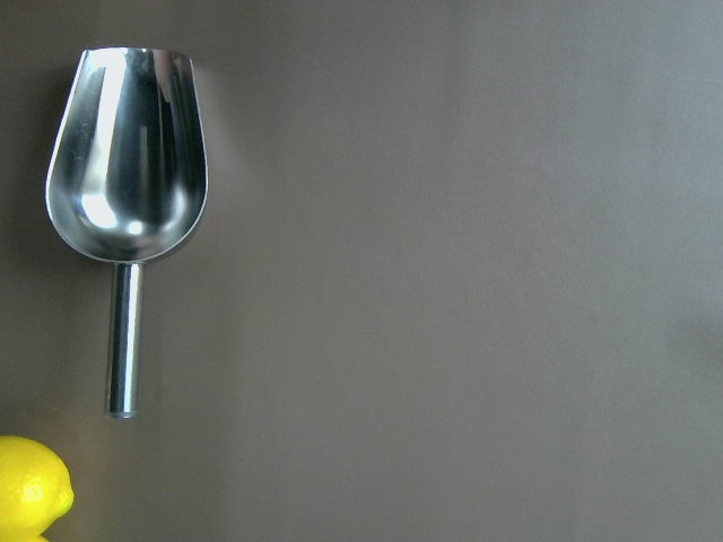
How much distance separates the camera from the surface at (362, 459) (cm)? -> 38.4
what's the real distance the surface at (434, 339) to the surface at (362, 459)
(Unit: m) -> 0.103
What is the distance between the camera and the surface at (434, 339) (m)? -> 0.378
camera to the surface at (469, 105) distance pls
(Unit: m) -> 0.364
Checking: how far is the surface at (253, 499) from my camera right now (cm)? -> 38.3
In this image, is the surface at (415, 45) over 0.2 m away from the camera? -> Yes.
